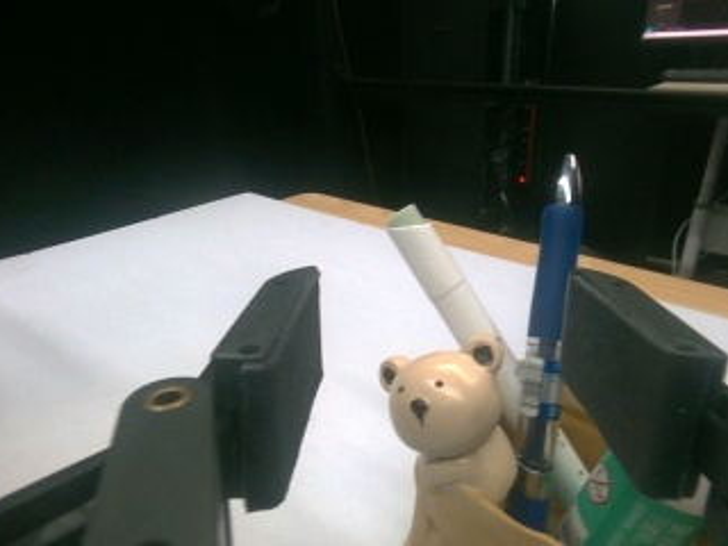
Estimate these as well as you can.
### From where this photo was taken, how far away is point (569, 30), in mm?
1723 mm.

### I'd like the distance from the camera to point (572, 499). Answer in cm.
The depth is 13.4 cm.

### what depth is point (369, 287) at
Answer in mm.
About 388 mm.

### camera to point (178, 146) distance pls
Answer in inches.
It's roughly 40.3 in from the lens.

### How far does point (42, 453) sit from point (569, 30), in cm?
approx 197.5 cm

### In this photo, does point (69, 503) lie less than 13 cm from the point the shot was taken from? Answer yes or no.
Yes.

